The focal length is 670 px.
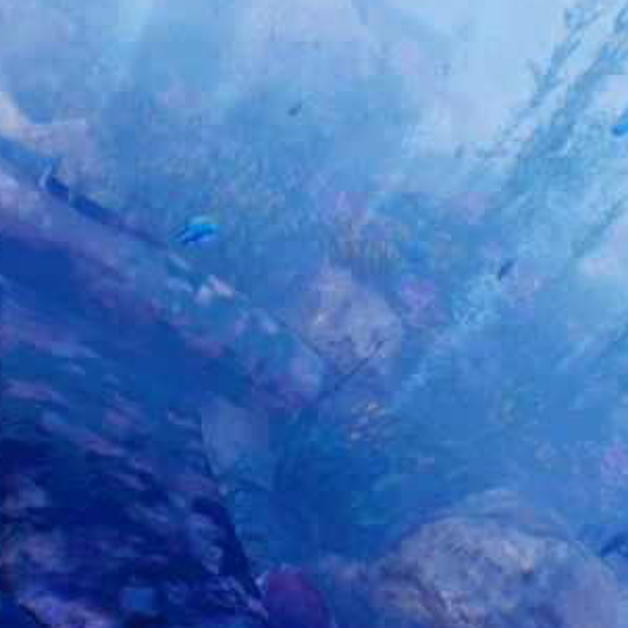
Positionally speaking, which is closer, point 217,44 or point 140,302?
point 140,302

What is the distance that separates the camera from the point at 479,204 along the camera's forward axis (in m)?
16.7

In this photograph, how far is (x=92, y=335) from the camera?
8577 millimetres

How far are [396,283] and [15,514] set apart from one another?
9.99 m

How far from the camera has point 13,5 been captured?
569 inches

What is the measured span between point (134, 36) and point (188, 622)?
61.3 ft

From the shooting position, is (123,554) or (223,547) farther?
(223,547)

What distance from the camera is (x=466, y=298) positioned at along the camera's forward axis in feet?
48.6

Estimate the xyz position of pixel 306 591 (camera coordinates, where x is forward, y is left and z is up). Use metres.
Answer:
(6.64, 0.09, -2.85)

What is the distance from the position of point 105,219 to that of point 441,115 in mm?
23148

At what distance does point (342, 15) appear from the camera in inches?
904

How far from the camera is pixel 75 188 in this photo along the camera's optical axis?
851 cm

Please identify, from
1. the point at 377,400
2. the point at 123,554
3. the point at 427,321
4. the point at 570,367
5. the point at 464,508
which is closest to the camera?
the point at 123,554

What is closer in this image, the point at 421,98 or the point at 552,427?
the point at 552,427

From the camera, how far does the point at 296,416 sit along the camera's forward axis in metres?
9.25

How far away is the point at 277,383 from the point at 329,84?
15042 millimetres

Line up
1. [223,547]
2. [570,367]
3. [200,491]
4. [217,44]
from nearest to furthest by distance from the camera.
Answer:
1. [223,547]
2. [200,491]
3. [570,367]
4. [217,44]

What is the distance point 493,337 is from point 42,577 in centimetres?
1192

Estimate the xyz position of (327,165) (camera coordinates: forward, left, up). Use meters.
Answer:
(18.29, -0.30, 3.94)

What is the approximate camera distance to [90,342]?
27.5 ft

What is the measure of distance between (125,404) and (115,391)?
251 millimetres

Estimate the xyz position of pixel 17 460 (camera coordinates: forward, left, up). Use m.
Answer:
(4.95, 2.31, -1.14)

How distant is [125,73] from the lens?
16.7 meters
